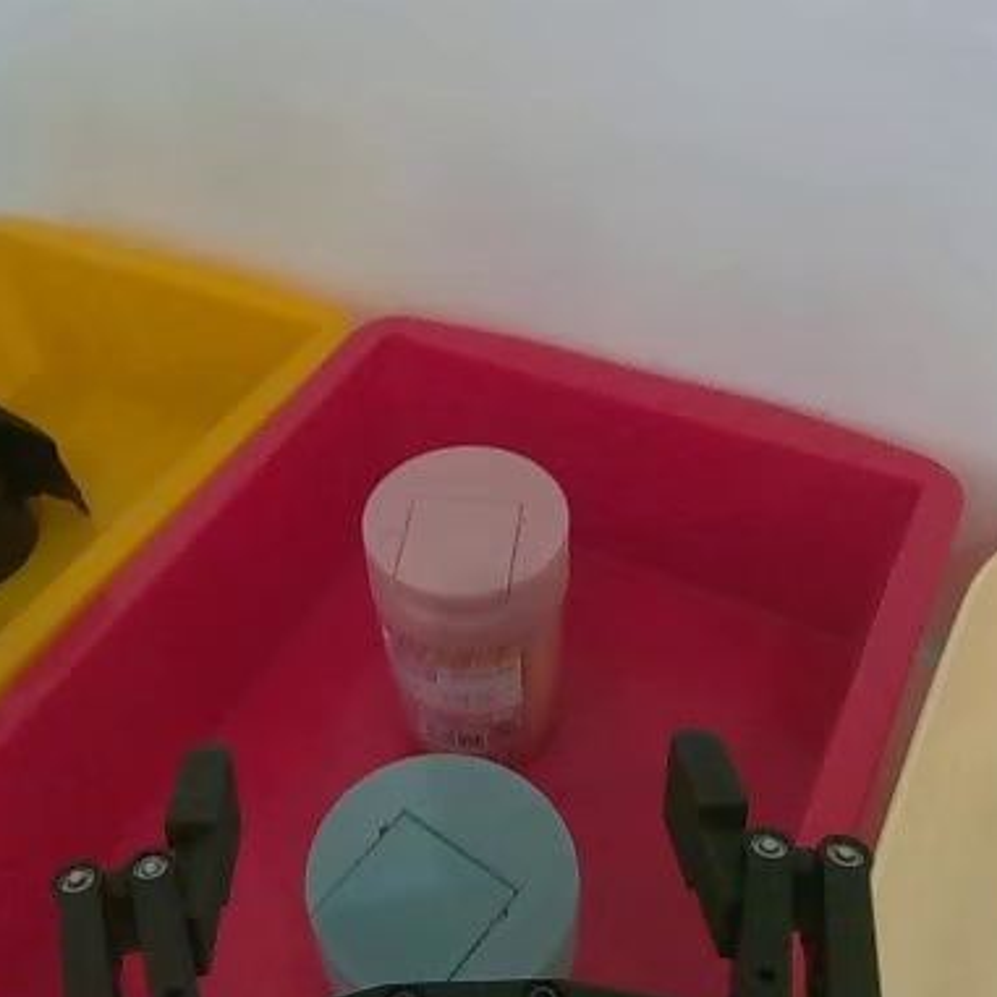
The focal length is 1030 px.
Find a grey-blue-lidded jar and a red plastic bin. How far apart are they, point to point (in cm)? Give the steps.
Grey-blue-lidded jar: at (438, 891), depth: about 18.3 cm
Red plastic bin: at (720, 673), depth: about 30.4 cm
Gap across the image: about 9.0 cm
Depth gap = 30.4 - 18.3 = 12.1 cm
Straight-line distance = sqrt(gap across the image^2 + depth gap^2) = sqrt(9.0^2 + 12.1^2) = 15.1 cm
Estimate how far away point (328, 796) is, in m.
0.29
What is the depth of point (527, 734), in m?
0.28
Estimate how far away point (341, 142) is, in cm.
32.1
